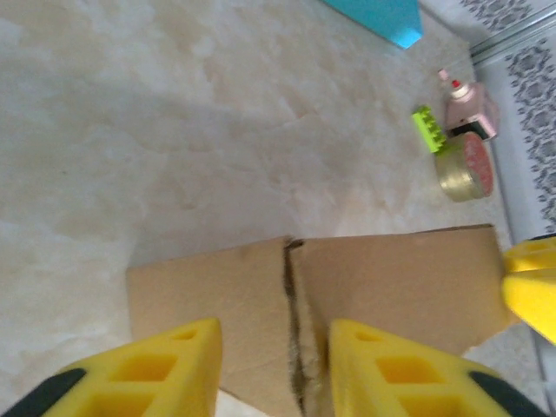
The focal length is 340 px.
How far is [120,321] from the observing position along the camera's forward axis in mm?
201

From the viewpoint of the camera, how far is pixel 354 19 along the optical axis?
16.90 inches

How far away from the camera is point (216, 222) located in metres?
0.254

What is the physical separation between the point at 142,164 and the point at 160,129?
0.031 m

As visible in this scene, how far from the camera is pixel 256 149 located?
29.1 centimetres

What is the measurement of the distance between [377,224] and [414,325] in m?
0.262

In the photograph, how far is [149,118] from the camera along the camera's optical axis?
23.8cm

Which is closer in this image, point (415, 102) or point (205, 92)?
point (205, 92)

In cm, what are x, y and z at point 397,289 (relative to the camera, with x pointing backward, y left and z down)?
(-11.9, -4.4, 2.7)

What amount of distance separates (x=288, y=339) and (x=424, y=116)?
46.0 centimetres

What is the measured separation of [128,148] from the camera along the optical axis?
22.4cm

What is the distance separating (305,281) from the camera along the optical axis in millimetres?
94

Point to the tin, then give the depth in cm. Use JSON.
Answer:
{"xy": [465, 166], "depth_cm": 46.0}

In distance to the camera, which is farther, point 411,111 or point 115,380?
point 411,111

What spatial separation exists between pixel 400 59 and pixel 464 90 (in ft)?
0.388

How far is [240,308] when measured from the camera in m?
0.117

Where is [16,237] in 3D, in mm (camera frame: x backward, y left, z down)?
(-179, 135, 14)

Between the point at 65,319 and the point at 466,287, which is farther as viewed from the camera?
the point at 65,319
